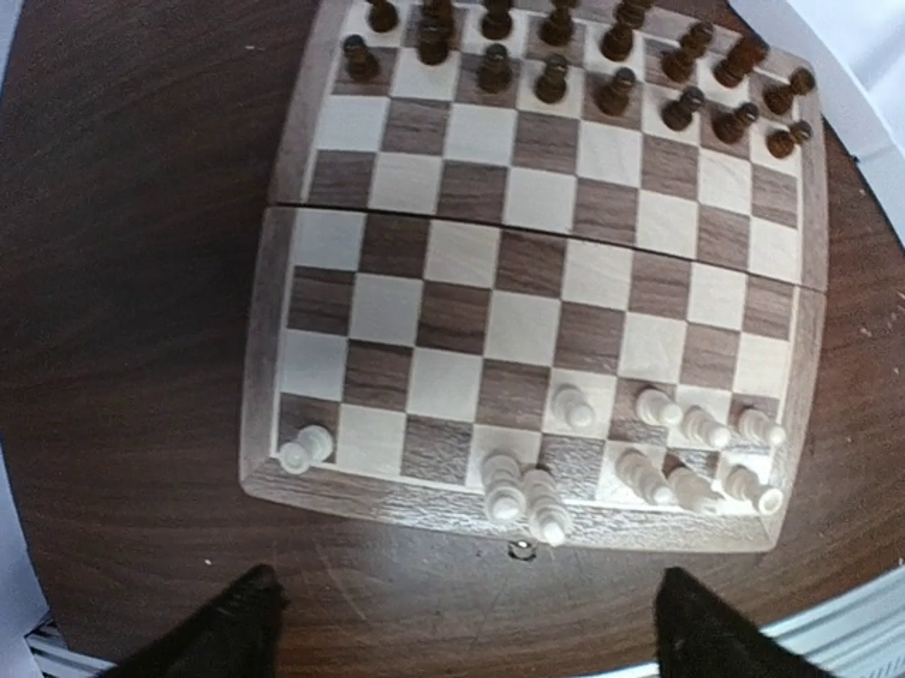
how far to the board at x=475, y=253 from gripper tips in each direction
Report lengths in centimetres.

0.2 centimeters right, 4.1 centimeters up, 14.3 centimeters forward

